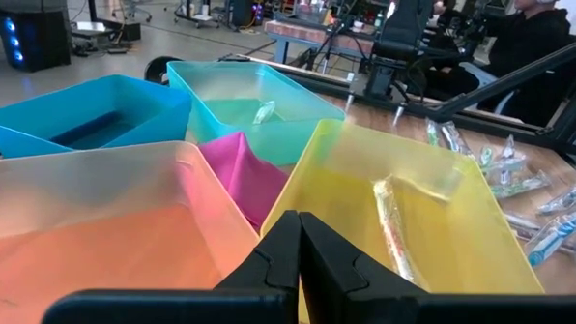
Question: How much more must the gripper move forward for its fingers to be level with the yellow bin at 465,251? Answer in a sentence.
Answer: The gripper's remaining advance to be level with the yellow bin at 465,251 is 196 mm.

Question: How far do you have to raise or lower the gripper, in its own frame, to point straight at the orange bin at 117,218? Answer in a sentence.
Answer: In gripper coordinates, the vertical correction needed to align with the orange bin at 117,218 is 95 mm down.

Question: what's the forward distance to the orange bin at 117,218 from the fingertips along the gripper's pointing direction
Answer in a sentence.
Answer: The orange bin at 117,218 lies ahead of the gripper tips, along the gripper axis, by 192 mm.

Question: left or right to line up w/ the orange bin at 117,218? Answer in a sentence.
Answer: The orange bin at 117,218 lies to the gripper's left.

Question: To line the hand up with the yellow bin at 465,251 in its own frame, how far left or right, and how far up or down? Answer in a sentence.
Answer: Aligning the claw with the yellow bin at 465,251 in the tool frame takes 205 mm to the right and 138 mm down.

